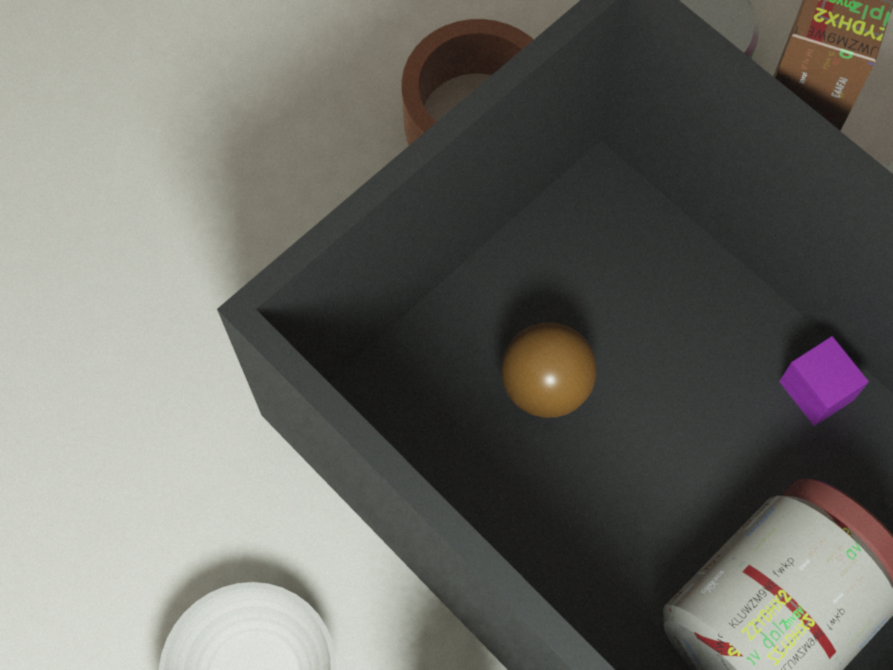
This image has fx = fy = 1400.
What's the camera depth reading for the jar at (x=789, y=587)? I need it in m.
0.72 m

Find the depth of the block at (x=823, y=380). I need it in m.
0.82 m

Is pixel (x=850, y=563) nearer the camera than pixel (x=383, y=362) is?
Yes

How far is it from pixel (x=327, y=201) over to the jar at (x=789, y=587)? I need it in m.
0.38 m

